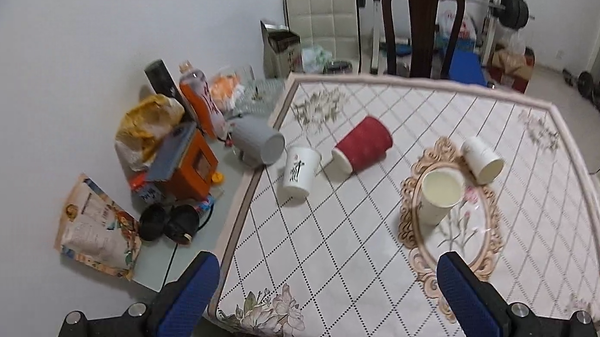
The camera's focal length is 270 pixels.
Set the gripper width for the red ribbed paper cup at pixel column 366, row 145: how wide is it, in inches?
3.4in
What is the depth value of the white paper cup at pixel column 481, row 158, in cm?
49.3cm
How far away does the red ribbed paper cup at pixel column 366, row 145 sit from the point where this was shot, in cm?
53.9cm
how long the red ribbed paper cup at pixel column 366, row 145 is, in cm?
12.7cm
